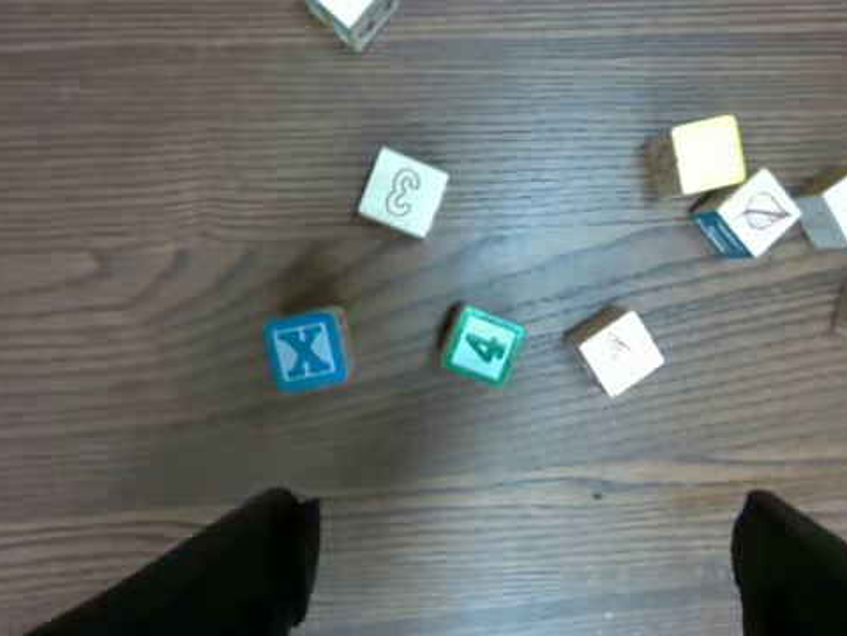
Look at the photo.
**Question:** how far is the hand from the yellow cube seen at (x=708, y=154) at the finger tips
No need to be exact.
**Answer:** ~21 cm.

